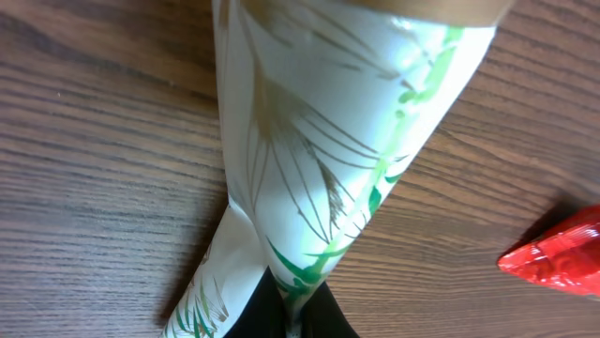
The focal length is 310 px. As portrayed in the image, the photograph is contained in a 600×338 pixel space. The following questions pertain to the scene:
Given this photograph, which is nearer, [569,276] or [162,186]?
[162,186]

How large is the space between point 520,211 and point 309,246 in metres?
0.23

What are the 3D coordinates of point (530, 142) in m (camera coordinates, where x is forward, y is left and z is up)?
(0.216, -0.167, 0.018)

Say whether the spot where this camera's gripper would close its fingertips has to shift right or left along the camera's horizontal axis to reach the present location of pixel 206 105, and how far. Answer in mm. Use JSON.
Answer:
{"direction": "left", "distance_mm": 39}

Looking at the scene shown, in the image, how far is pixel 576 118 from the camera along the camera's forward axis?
0.23 meters

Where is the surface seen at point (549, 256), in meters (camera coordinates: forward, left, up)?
(0.226, -0.189, -0.067)

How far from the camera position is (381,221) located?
18.8 centimetres

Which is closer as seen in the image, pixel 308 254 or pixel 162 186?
pixel 308 254

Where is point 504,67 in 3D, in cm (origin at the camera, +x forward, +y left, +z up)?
(18.4, -12.7, 6.2)

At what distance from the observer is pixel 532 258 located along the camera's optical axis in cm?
23.3

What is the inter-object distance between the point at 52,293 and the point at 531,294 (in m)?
0.37

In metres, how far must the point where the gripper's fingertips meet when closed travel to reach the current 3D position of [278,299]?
0.03

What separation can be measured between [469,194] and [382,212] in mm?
71

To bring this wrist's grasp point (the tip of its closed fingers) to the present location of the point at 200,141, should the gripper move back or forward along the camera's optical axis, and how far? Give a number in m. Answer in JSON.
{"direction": "forward", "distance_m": 0.040}

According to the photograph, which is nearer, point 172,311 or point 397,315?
point 172,311

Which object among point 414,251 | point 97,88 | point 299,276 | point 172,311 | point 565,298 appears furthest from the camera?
point 565,298

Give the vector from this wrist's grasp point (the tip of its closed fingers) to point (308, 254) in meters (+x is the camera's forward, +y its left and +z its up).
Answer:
(-0.011, -0.003, 0.011)

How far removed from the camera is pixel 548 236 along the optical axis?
22.9 centimetres

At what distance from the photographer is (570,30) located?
19.4 centimetres

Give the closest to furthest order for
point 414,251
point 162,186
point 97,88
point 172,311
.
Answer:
point 97,88, point 162,186, point 172,311, point 414,251

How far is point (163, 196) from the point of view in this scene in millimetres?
137

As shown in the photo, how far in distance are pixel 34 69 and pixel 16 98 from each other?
0.49 inches

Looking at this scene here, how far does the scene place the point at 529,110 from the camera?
0.20 m

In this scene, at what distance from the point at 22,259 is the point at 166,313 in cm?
6.7

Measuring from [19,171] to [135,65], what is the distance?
60mm

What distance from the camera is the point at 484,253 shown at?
0.24m

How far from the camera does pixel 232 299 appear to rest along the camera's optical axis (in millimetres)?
134
